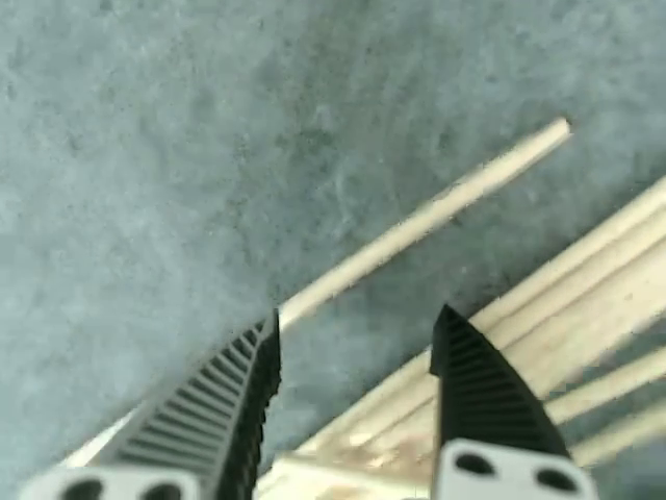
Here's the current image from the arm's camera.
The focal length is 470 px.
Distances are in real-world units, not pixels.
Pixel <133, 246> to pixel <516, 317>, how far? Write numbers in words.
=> one hundred nine millimetres
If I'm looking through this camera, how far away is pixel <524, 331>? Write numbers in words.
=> one hundred twenty-two millimetres
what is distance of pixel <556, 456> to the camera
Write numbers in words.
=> seventy-eight millimetres
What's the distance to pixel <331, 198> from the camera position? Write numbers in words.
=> one hundred twenty-eight millimetres
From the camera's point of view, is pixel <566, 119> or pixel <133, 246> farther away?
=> pixel <133, 246>
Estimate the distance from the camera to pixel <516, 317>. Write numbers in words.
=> one hundred twenty-two millimetres
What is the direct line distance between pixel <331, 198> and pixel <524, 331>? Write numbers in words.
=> sixty-one millimetres
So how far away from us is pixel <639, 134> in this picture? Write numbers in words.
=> one hundred fourteen millimetres
